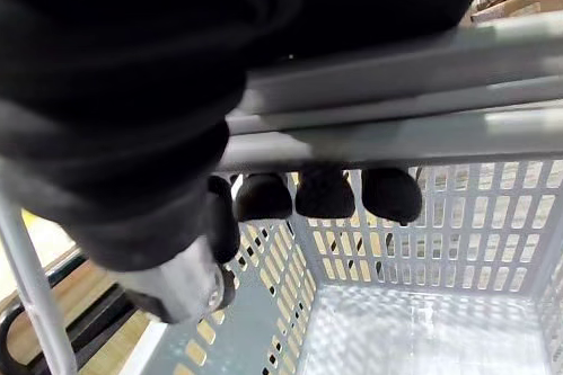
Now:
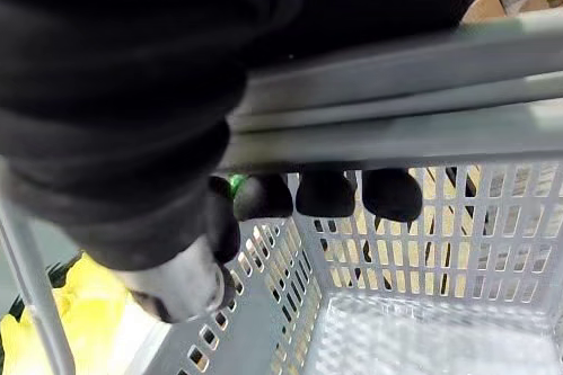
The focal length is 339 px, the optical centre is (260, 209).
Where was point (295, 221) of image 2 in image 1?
hidden
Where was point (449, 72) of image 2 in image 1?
on the gripper
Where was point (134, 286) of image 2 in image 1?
on the gripper
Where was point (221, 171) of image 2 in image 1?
on the gripper
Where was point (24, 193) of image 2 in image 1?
on the gripper
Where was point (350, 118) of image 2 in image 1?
on the gripper
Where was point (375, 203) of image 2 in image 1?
on the gripper
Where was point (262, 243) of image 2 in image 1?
hidden
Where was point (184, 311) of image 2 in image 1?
on the gripper
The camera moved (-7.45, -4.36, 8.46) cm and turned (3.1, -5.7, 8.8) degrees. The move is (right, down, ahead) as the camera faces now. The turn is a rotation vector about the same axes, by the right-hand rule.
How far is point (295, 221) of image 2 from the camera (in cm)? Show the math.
Match in image 1: hidden, so can't triangulate
Estimated depth ≈ 31.9 cm
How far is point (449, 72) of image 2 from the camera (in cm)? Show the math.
Match in image 1: it moves with the camera, so can't triangulate
Estimated depth ≈ 7.4 cm
